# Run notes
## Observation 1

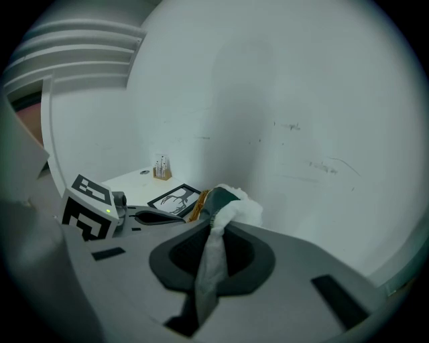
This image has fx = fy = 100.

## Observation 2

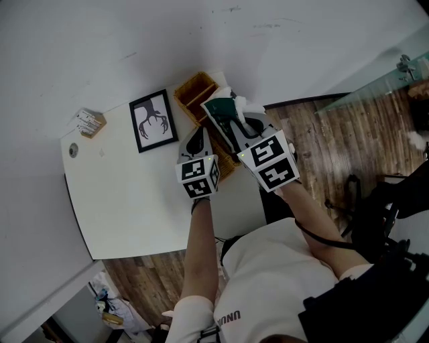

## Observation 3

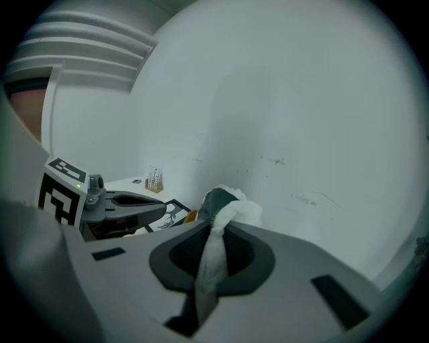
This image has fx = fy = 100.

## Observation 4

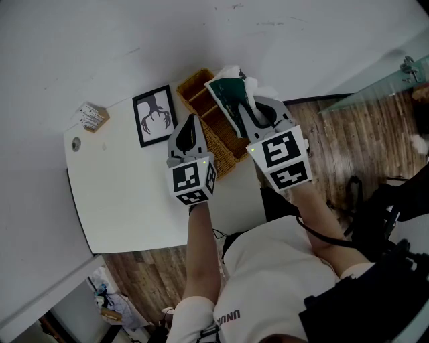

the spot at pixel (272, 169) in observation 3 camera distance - 25.6 centimetres
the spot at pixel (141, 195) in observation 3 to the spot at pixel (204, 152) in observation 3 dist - 25.4 centimetres
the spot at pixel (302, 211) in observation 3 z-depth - 22.2 centimetres
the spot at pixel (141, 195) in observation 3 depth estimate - 15.9 centimetres
